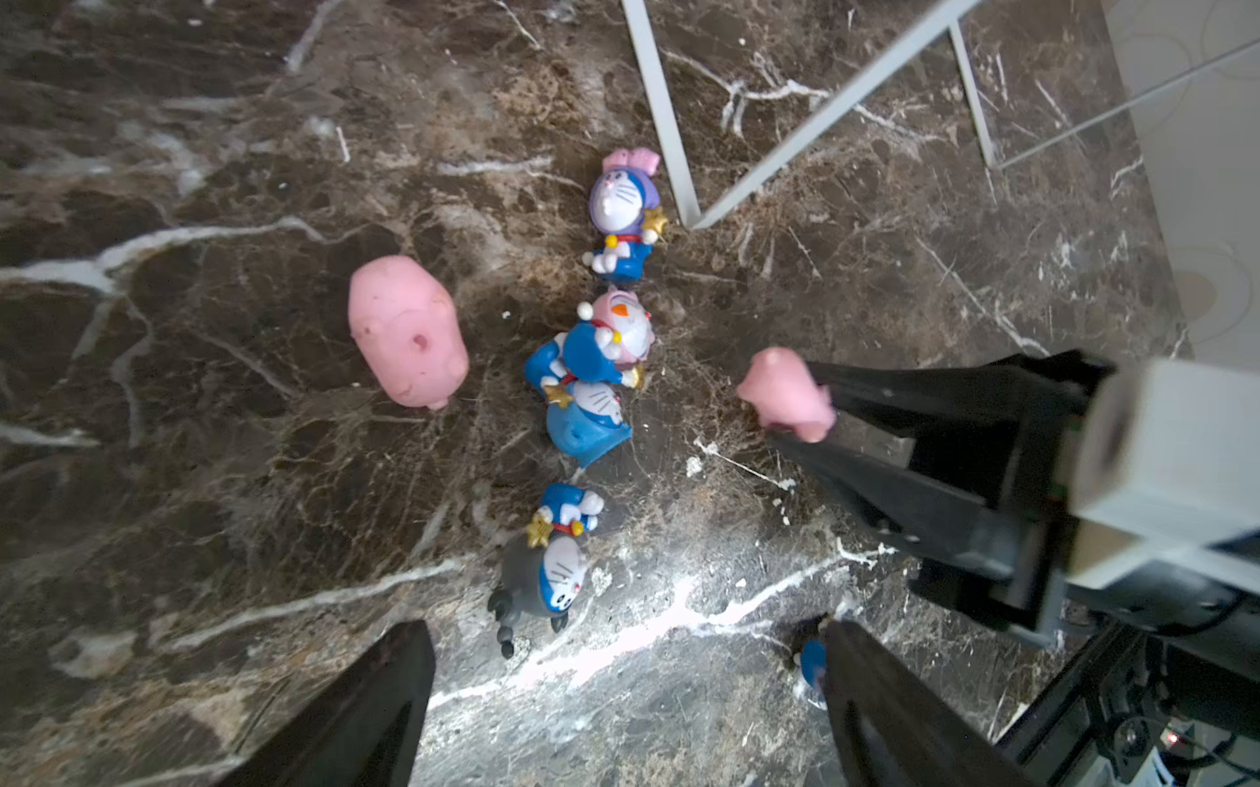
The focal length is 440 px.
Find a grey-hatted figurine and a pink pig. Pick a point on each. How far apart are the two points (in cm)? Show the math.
Grey-hatted figurine: pixel (545, 572), depth ≈ 14.7 cm
Pink pig: pixel (404, 329), depth ≈ 13.8 cm
Gap in the image plane ≈ 8.6 cm
Depth gap = 14.7 − 13.8 = 0.9 cm
Total distance = √(gap in the image plane² + depth gap²) = √(8.6² + 0.9²) = 8.6 cm
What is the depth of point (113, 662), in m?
0.124
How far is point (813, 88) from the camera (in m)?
0.267
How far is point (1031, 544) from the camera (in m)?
0.149
